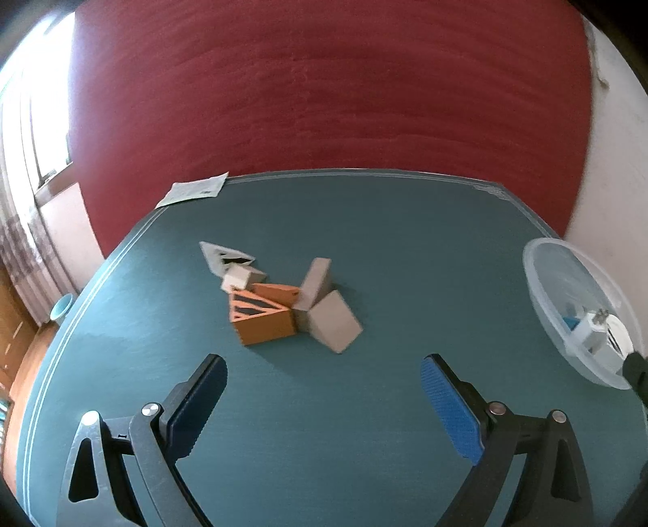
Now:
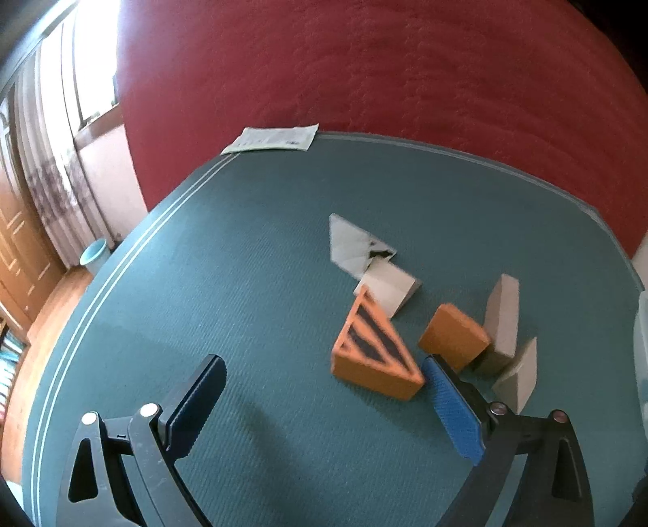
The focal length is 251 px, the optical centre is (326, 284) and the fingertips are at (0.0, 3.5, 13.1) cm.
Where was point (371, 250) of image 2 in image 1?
[224, 258]
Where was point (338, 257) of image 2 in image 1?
[212, 268]
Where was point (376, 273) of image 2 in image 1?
[231, 272]
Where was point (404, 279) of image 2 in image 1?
[245, 273]
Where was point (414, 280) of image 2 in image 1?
[252, 272]
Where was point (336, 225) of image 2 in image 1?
[203, 247]
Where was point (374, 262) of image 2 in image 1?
[230, 266]
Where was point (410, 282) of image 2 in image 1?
[247, 274]
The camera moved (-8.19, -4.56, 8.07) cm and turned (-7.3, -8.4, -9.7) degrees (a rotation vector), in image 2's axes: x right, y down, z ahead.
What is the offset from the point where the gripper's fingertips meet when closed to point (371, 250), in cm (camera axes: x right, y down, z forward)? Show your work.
Same point in image 1: (224, 258)
Lens distortion: too large to triangulate
Depth by eye ≈ 14.5 cm
Right of the camera = (x - centre x) * depth / focal length = (371 - 326) * 14.5 / 251 = 2.6 cm
Down from the camera = (y - centre y) * depth / focal length = (250 - 284) * 14.5 / 251 = -2.0 cm
Offset = (right, down, depth) - fingertips = (2.6, -2.0, 14.5) - (0.0, 3.5, 13.1) = (2.6, -5.5, 1.4) cm
Between the fingers? no
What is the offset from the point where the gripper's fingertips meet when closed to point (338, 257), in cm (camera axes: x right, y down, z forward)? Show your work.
Same point in image 1: (212, 268)
Lens distortion: too large to triangulate
Depth by eye ≈ 16.9 cm
Right of the camera = (x - centre x) * depth / focal length = (338 - 326) * 16.9 / 251 = 0.8 cm
Down from the camera = (y - centre y) * depth / focal length = (257 - 284) * 16.9 / 251 = -1.8 cm
Offset = (right, down, depth) - fingertips = (0.8, -1.8, 16.9) - (0.0, 3.5, 13.1) = (0.8, -5.3, 3.8) cm
Between the fingers? no
